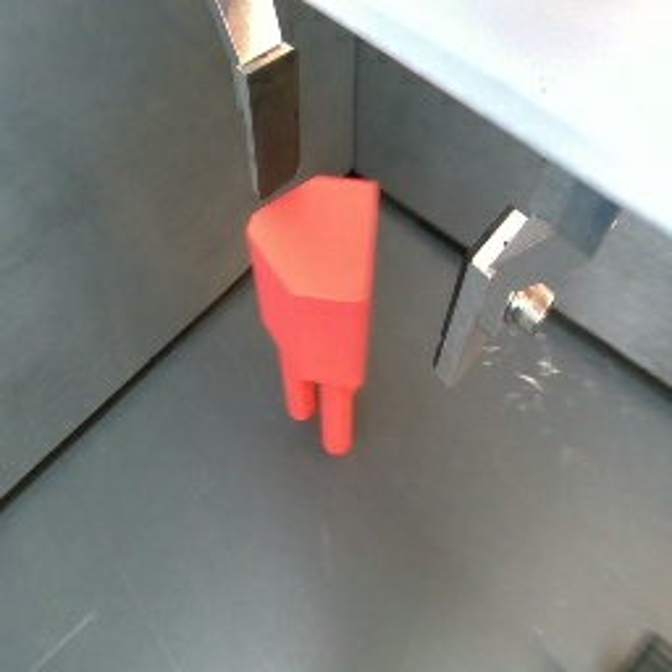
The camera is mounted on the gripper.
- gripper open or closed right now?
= The gripper is open, with a wide gap between its fingers.
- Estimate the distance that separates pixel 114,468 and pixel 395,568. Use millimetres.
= 155
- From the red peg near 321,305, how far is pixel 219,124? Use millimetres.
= 173
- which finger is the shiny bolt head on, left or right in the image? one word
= Right
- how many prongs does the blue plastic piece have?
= The plastic piece is red, not blue, and two prongs are visible.
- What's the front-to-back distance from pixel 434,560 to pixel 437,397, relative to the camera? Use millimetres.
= 42
